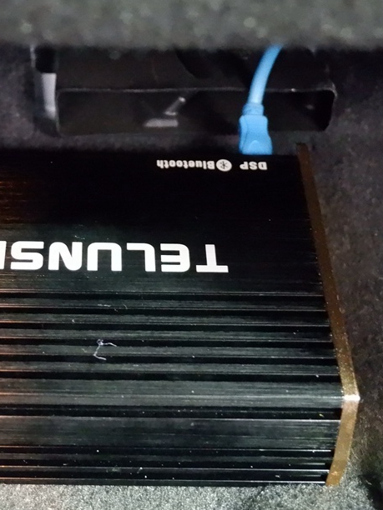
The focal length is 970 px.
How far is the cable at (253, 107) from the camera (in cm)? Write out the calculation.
Edges: (269, 46), (261, 154)
Real span: about 4.8 cm
Apparent span = sqrt((269 - 261)^2 + (154 - 46)^2) = 108 px
Depth = focal length * real span / apparent span = 970 * 4.8 / 108 = 43.1 cm
